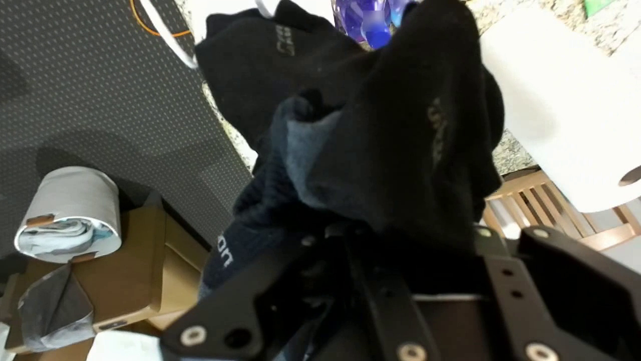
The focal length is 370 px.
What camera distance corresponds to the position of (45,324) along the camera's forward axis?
1.54 m

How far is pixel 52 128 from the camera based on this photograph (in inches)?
57.39

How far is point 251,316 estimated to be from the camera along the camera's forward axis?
0.09 m

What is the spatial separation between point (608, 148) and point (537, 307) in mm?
435

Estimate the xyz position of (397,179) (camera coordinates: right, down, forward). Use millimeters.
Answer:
(22, -1, 107)

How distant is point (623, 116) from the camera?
1.364 feet

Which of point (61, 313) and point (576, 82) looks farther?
point (61, 313)

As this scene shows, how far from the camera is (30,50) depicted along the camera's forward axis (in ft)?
4.06

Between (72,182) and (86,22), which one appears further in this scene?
(72,182)

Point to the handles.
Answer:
(169,35)

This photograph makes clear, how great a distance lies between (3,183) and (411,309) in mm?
2078

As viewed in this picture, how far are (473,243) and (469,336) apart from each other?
39 mm

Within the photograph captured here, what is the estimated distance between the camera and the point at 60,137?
4.918ft

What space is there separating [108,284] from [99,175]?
0.49 m

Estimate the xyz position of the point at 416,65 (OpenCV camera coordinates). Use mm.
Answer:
(28, -34, 109)

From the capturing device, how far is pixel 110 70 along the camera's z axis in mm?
1335

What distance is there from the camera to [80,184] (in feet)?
5.15

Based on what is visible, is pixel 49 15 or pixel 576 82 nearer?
pixel 576 82
